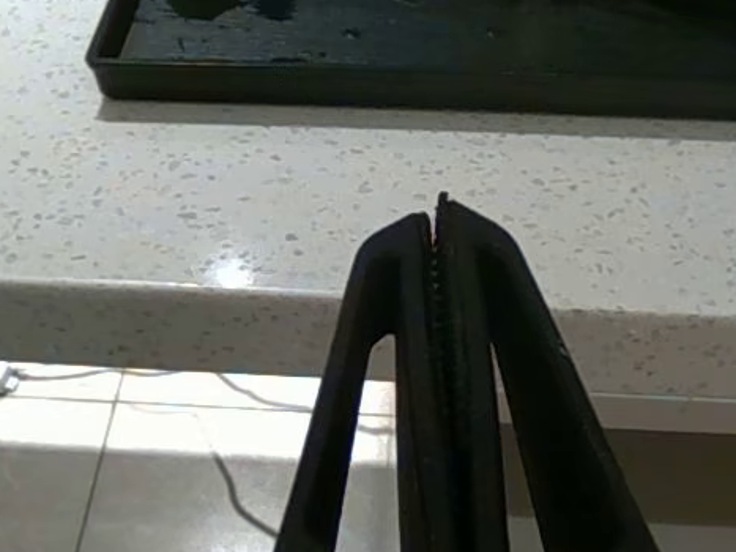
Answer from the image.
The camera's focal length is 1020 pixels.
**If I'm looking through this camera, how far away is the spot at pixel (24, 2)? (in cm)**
39.3 centimetres

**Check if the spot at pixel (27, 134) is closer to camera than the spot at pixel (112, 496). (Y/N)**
Y

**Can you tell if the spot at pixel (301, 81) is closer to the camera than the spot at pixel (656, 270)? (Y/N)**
N

